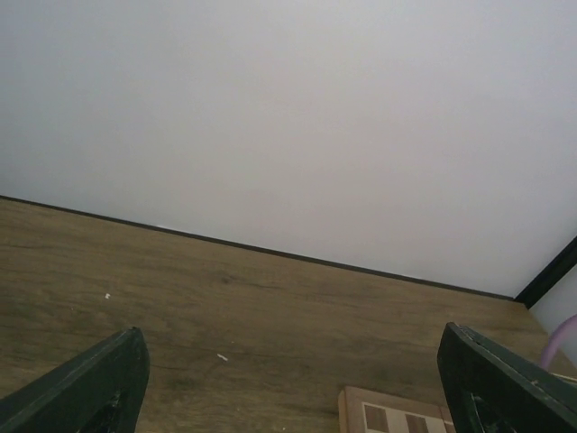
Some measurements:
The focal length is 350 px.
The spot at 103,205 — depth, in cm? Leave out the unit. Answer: 63.3
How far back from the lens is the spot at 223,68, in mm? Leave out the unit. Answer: 525
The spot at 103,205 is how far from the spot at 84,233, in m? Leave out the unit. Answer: 0.077
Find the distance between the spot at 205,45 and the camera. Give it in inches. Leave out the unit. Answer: 19.9
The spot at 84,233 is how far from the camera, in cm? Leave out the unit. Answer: 57.3
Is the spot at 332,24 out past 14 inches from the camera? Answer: yes
